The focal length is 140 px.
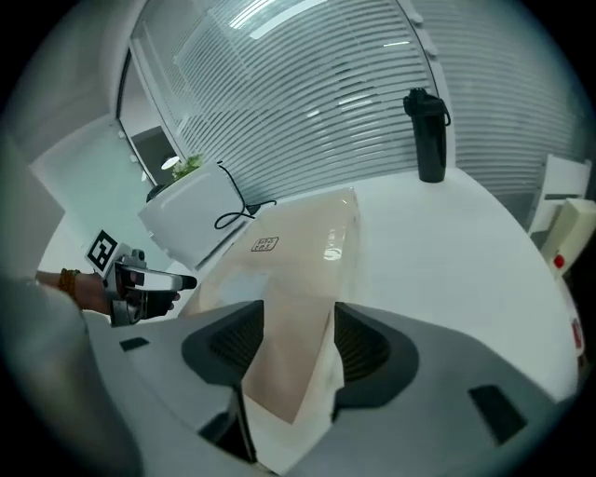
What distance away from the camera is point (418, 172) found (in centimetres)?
30.8

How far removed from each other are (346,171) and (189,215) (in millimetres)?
520

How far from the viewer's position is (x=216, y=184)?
41.8cm

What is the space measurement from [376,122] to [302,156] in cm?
26.1

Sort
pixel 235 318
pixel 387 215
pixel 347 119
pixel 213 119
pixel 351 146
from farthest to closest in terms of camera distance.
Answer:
pixel 213 119
pixel 351 146
pixel 347 119
pixel 387 215
pixel 235 318

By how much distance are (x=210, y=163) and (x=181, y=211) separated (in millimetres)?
187

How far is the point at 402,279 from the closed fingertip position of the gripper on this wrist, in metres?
0.15

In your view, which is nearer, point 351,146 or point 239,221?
point 351,146

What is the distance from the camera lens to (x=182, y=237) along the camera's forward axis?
0.35 metres

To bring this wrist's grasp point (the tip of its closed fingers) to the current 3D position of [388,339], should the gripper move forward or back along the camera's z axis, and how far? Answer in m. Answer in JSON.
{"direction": "back", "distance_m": 0.066}

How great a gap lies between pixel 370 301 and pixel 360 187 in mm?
327

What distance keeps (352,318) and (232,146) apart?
0.68m

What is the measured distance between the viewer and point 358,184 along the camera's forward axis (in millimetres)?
396

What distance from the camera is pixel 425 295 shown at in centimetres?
12.9

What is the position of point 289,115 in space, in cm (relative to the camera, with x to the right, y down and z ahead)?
(-3.2, -38.7, 37.1)

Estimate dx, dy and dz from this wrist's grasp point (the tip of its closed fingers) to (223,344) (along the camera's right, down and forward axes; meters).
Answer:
(-0.027, -0.004, -0.056)

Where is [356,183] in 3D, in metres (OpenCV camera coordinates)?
(0.179, -0.163, 0.408)

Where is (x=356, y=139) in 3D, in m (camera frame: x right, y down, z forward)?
(0.172, -0.291, 0.357)

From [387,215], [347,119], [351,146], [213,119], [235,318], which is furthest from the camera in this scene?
[213,119]

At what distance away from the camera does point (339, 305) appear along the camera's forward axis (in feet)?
0.28

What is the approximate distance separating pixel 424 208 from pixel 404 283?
0.565ft

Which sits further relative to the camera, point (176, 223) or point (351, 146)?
point (351, 146)

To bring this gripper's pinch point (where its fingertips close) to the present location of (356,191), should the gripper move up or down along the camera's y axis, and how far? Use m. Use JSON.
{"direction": "up", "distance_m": 0.180}

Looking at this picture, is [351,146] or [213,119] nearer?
[351,146]

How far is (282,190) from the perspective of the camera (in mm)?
570

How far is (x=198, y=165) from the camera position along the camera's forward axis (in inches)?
16.77

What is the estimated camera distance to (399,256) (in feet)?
0.60
